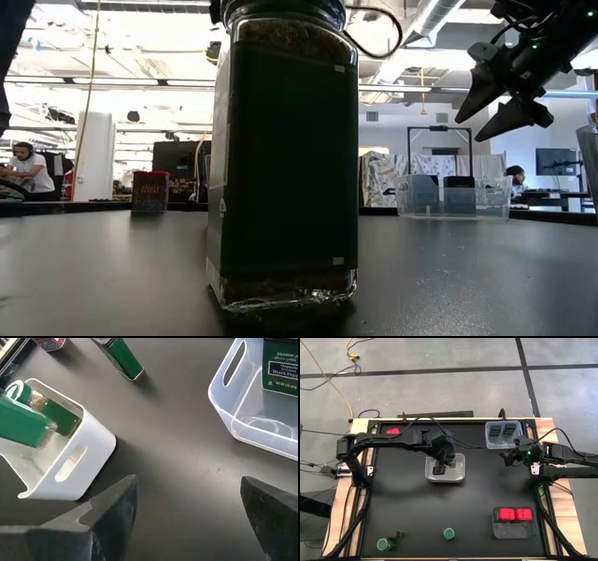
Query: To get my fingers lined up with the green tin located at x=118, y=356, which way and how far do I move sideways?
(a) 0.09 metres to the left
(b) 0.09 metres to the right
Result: a
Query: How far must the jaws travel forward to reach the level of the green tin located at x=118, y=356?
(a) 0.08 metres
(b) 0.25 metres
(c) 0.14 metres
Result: b
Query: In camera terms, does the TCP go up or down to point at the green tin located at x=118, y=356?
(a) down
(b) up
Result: b
